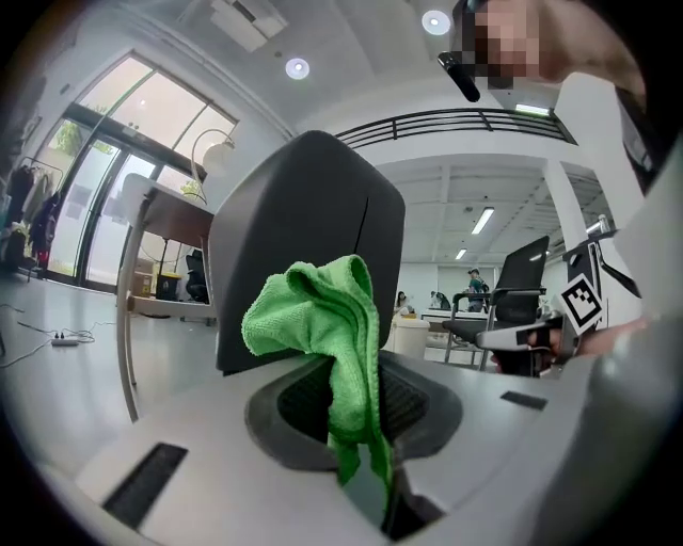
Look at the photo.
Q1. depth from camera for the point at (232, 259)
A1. Estimated at 19.1 cm.

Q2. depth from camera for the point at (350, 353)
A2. Estimated at 7.9 cm.

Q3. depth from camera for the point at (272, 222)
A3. Estimated at 20.1 cm.

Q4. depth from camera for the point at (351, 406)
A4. Estimated at 7.5 cm.

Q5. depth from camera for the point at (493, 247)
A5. Estimated at 445.1 cm.

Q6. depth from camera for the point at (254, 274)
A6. Estimated at 19.7 cm.

